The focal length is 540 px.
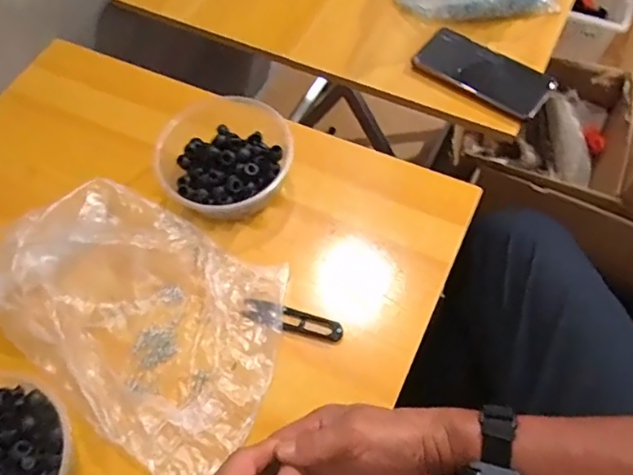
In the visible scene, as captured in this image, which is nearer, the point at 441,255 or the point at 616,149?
the point at 441,255

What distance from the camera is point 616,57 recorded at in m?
1.301

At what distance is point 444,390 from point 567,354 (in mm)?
130

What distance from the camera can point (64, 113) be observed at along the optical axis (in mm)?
665

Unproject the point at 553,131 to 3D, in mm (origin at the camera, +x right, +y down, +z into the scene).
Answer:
(452, -202, 1037)

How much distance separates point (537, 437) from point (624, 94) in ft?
2.755

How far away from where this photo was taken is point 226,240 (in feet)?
1.904

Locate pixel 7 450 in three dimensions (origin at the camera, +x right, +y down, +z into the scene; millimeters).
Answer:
(-250, 172, 440)

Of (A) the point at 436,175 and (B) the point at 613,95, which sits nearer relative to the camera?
(A) the point at 436,175

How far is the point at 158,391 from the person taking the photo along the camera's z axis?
19.77 inches

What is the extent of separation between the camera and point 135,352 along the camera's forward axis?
20.24 inches

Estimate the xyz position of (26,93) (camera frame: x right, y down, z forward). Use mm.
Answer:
(-364, -181, 682)

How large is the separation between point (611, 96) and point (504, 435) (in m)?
0.848

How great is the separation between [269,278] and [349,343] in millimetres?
101

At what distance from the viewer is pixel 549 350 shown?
21.80 inches

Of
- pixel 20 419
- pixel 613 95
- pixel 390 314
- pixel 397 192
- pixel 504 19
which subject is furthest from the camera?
pixel 613 95

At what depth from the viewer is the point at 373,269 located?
562 millimetres

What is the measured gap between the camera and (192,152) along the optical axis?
0.593 metres

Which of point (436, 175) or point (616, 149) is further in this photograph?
point (616, 149)

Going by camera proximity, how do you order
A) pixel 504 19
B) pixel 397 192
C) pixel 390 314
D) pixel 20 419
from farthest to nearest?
pixel 504 19 → pixel 397 192 → pixel 390 314 → pixel 20 419

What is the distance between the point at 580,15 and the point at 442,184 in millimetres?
893

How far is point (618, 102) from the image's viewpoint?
1.012 meters

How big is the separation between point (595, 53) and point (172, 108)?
109.3 cm
